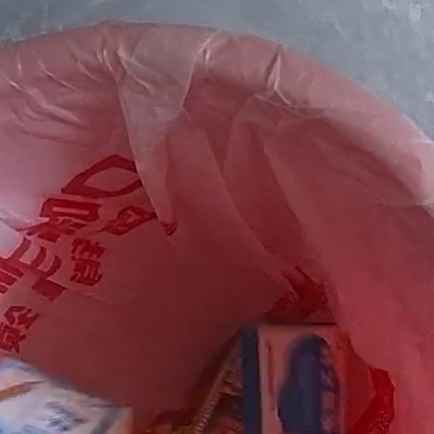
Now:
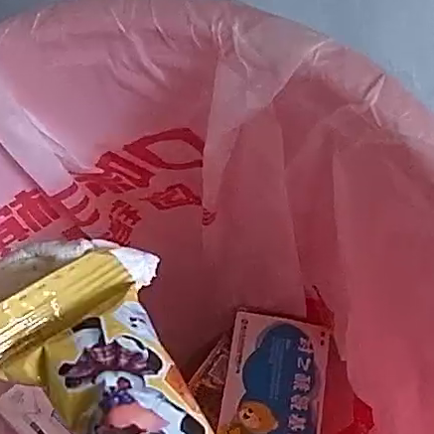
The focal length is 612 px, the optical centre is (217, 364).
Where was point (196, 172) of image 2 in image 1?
[139, 192]
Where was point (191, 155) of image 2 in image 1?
[128, 178]
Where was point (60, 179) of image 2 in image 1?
[9, 239]
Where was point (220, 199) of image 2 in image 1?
[174, 208]
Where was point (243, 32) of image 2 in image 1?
[130, 52]
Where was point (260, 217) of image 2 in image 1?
[216, 216]
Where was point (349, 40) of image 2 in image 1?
[262, 8]
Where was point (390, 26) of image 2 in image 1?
out of view
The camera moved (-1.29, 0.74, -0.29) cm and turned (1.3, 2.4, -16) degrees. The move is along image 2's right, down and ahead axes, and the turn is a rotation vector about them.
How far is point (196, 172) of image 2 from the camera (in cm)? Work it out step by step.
Match in image 1: (139, 192)
Lens distortion: too large to triangulate
Depth: about 24.4 cm
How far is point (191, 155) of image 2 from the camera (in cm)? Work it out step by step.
Match in image 1: (128, 178)
Lens distortion: too large to triangulate
Depth: about 23.3 cm
